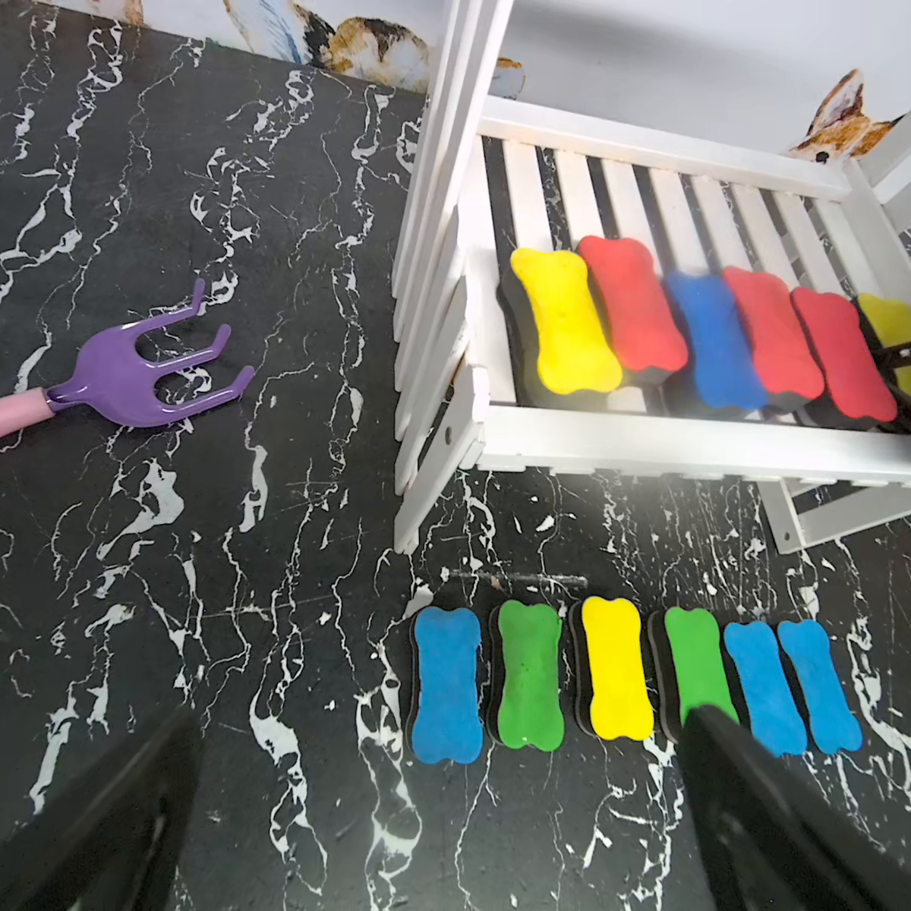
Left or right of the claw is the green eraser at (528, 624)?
right
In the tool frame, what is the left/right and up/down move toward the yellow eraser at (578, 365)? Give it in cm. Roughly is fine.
right: 5 / up: 2
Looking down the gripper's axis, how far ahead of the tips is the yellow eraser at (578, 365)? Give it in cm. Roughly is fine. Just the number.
14
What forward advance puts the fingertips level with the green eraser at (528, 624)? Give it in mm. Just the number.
154
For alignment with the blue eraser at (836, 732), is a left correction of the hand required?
No
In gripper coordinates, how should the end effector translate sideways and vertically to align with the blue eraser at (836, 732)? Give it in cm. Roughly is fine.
right: 24 / down: 20
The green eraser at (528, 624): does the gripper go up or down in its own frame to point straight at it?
down
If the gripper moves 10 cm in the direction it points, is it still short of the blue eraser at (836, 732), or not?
Yes
